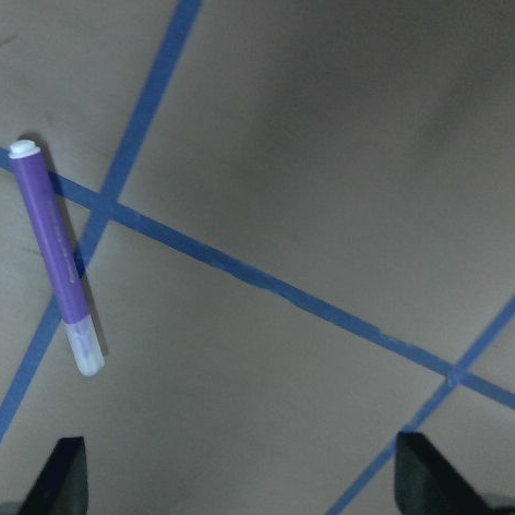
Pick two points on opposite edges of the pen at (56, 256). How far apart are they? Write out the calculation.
True size ≈ 1.5 cm
Opposite edges: (44, 261), (72, 252)
Size in the image = sqrt((72 - 44)^2 + (261 - 252)^2) = 29 px
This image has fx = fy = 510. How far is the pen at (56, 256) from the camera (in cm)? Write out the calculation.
Distance = focal length * true size / size in the image = 510 * 1.5 / 29 = 26.4 cm
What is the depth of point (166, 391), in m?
0.316
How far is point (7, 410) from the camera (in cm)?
31.7
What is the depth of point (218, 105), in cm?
24.5
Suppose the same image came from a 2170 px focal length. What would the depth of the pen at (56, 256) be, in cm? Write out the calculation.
Distance = focal length * true size / size in the image = 2170 * 1.5 / 29 = 112.2 cm
